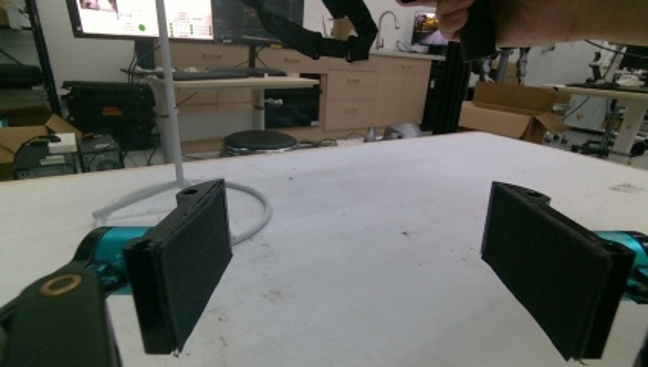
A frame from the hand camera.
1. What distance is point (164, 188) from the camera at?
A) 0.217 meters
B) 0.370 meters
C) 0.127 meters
B)
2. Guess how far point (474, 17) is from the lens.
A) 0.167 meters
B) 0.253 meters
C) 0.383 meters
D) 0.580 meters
B)
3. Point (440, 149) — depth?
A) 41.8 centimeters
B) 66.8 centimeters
B)
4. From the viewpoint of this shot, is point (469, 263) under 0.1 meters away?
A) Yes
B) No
B)
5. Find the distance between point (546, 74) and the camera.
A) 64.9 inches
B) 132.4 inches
B)
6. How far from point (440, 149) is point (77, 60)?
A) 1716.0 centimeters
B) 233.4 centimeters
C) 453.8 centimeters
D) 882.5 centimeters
B)
